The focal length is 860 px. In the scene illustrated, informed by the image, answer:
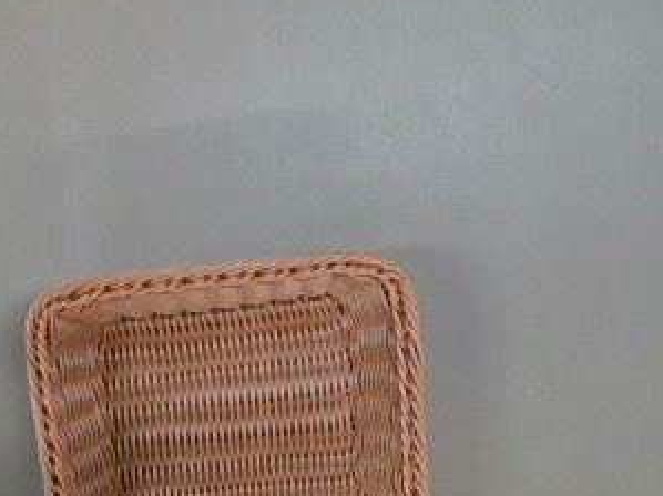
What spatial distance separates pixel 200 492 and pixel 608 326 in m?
0.30

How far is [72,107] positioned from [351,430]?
0.947 feet

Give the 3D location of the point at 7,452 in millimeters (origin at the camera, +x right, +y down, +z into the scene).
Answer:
(-228, 144, 574)

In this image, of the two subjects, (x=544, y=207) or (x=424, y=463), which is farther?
(x=544, y=207)

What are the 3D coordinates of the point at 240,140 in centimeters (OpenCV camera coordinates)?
(-6.2, -7.1, 57.9)

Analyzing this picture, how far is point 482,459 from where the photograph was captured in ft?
1.98

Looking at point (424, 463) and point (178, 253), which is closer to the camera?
point (424, 463)

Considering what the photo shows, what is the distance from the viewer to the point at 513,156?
59.4cm

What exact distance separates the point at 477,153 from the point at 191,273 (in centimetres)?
21.0

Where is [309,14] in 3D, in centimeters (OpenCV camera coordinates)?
(-1.6, -15.1, 57.8)

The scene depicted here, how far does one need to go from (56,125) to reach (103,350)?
0.15m

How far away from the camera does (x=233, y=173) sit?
0.58m

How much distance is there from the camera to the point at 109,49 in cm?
56.9

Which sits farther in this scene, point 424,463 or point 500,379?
point 500,379

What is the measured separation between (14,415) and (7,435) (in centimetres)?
1.5

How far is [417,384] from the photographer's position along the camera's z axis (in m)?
0.53

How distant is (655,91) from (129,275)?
36.4 centimetres

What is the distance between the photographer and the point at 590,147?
0.60m

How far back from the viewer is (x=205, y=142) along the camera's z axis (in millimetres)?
577

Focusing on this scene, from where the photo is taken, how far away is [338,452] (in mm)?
586

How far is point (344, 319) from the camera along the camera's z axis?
22.90 inches
